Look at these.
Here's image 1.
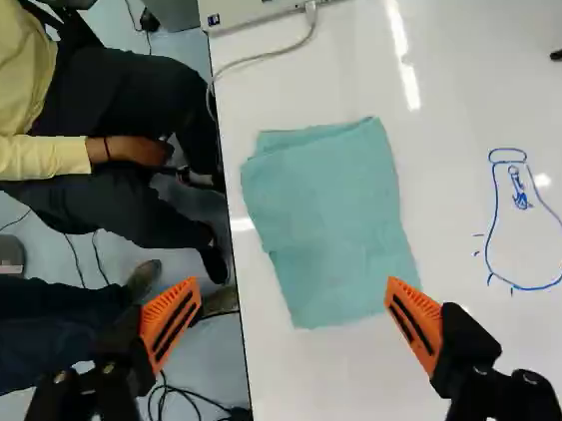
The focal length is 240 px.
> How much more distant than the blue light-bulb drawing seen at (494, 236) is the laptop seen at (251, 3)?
10.7 cm
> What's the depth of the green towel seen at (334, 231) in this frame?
28.1 cm
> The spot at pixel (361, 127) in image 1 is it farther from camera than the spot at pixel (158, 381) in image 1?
no
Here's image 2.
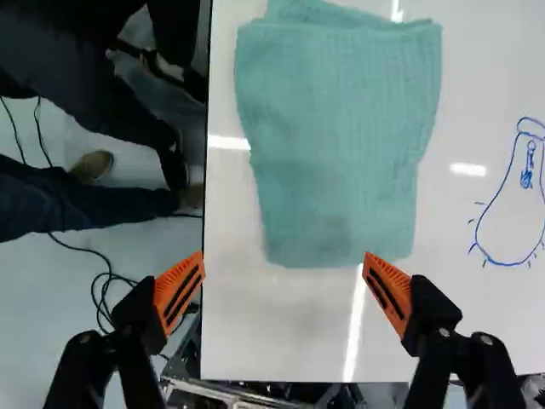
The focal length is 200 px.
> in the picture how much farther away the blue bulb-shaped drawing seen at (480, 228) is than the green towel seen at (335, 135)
3.4 cm
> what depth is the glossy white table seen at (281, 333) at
21.7 cm
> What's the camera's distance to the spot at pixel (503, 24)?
20.0 cm
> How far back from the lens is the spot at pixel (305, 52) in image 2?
17.7 cm
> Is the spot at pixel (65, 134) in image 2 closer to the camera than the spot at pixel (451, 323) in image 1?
no
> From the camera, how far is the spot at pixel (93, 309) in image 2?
101.0 cm
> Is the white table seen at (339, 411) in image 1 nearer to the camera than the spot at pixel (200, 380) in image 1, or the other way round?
the white table seen at (339, 411) in image 1
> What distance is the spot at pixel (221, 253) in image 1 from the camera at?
107.2 cm
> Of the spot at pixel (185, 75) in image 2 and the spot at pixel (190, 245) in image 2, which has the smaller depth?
the spot at pixel (185, 75) in image 2
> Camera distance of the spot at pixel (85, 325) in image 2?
101.8 cm
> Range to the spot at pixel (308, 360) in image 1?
26.6 cm
